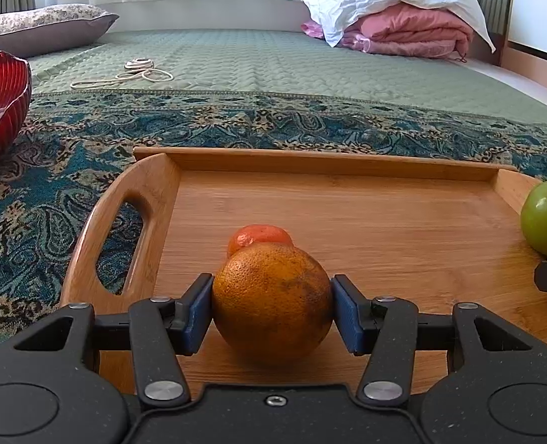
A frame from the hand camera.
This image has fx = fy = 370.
Q: How far does the pillow at pixel (22, 29) lie from the point of view of this shot (centimeters)?
A: 86.7 cm
Q: The wooden tray at pixel (378, 197) — depth (centimeters)?
A: 29.5 cm
Q: Out of the point at (490, 174) and the large orange at pixel (273, 302), which is closer in?
A: The large orange at pixel (273, 302)
Q: If you measured from the camera, would the point at (519, 214) or the point at (208, 355) be closer?
A: The point at (208, 355)
Q: Less than 7.8 cm between the lens and the point at (426, 310)?
A: Nope
Q: Report the depth value at the point at (483, 369). Measure in centimeters.
A: 6.3 cm
Q: Of the point at (409, 197) and the point at (423, 152), is the latter farther from the camera?
A: Yep
